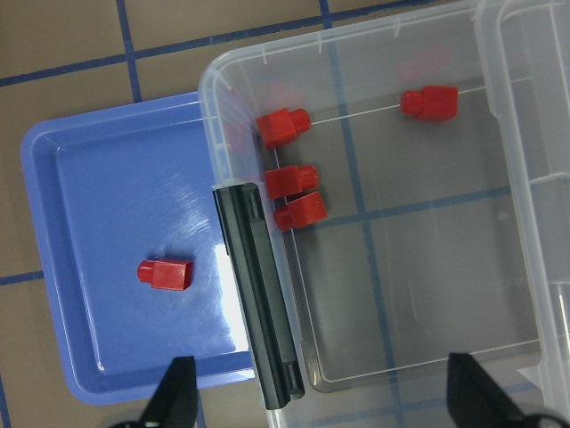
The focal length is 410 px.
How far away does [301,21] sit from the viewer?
491 millimetres

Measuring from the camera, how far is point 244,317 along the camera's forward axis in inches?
12.92

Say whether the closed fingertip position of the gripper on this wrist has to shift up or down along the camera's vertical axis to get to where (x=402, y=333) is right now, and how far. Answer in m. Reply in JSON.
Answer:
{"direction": "down", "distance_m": 0.085}

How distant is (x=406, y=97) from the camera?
0.47 metres

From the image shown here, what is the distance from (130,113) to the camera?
47.0 cm

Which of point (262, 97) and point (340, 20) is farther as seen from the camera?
point (340, 20)

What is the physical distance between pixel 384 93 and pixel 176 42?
0.834 feet

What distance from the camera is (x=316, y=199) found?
460 mm

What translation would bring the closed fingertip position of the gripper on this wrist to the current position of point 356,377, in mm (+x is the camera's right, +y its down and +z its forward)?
(70, 140, 337)

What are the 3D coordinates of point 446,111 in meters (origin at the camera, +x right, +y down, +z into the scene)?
(0.177, -0.115, 0.462)

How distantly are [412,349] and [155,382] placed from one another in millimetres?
307

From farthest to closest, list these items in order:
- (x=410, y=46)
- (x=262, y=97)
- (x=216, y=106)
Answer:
1. (x=262, y=97)
2. (x=410, y=46)
3. (x=216, y=106)

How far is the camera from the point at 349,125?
488 millimetres

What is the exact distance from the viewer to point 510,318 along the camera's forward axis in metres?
0.49

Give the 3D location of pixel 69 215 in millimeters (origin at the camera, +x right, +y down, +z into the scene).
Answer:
(-266, 2, 500)

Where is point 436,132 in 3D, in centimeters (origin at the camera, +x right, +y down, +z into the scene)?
(17.5, -9.6, 48.7)

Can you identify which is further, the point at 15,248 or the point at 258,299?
the point at 15,248

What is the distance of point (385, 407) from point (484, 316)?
6.36 inches

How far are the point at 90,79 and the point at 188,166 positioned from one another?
15.8cm

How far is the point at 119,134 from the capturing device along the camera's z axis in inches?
19.44

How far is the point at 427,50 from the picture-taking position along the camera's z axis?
38.0 centimetres

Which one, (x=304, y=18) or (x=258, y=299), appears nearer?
(x=258, y=299)

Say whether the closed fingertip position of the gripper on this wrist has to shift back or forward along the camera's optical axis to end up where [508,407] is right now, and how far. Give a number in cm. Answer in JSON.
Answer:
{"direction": "back", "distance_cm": 5.0}

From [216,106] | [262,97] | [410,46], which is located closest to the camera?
[216,106]

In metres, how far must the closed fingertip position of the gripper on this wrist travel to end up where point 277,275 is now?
0.17

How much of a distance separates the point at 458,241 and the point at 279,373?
281 mm

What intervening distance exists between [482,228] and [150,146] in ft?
1.34
